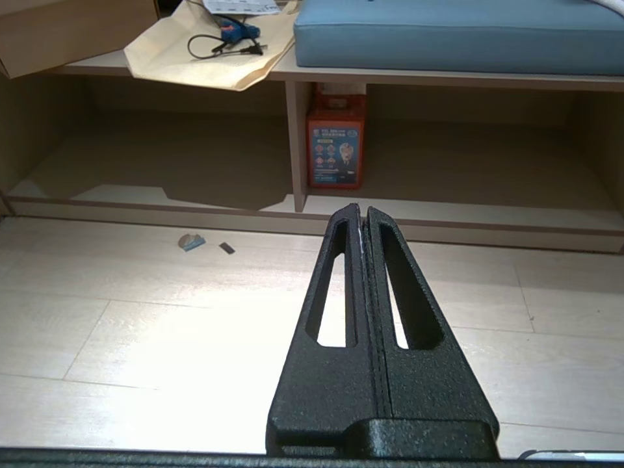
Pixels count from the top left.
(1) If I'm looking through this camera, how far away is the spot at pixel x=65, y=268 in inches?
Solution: 40.8
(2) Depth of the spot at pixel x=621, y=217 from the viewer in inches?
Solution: 39.2
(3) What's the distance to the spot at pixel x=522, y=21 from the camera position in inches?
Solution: 29.1
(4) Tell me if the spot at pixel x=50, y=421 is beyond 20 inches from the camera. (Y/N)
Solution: Y.
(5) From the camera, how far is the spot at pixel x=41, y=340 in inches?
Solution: 34.9
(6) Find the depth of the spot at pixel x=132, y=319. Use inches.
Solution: 36.2
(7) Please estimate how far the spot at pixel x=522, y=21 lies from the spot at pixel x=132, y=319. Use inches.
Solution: 37.8
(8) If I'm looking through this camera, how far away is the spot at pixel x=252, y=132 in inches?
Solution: 52.6
